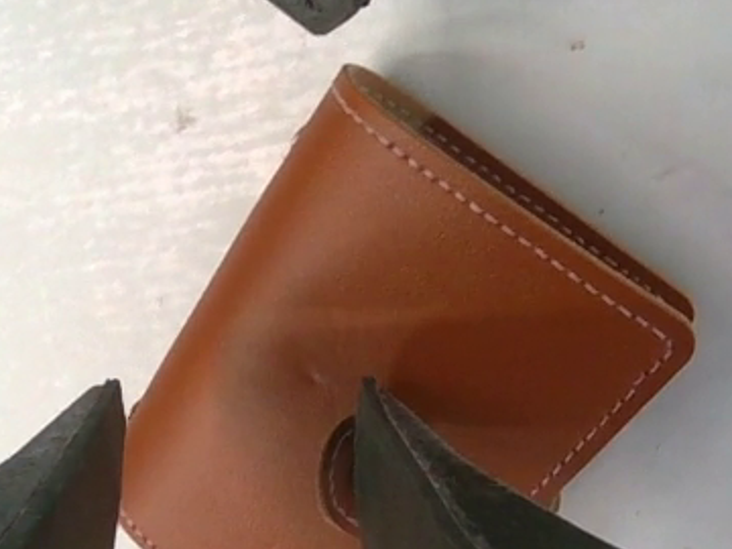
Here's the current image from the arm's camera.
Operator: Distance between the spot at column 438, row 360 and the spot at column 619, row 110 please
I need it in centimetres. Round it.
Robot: around 5 cm
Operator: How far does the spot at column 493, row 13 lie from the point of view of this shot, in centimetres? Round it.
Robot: around 16 cm
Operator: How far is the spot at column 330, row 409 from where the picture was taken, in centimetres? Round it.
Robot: around 16 cm
